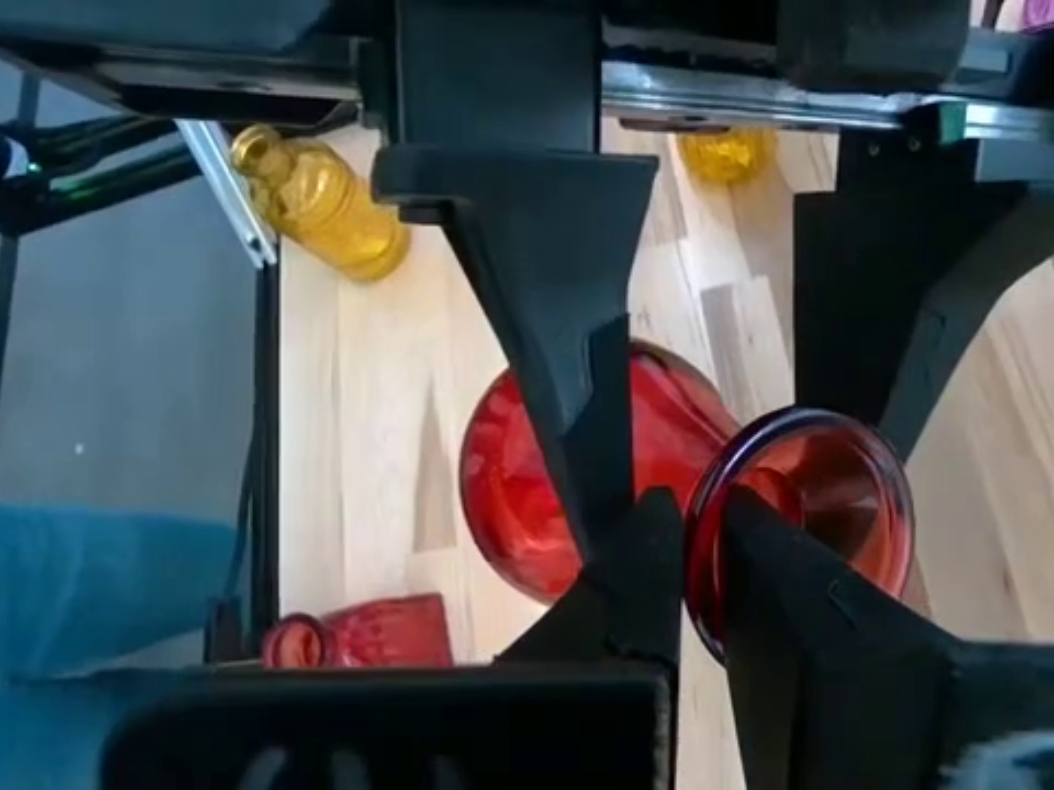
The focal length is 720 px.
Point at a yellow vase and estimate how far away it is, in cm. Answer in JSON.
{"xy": [310, 194], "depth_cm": 44.3}
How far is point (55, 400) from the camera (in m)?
1.72
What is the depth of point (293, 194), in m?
0.44
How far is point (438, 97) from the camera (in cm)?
7.7
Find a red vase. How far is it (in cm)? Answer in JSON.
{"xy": [802, 457], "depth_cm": 11.4}
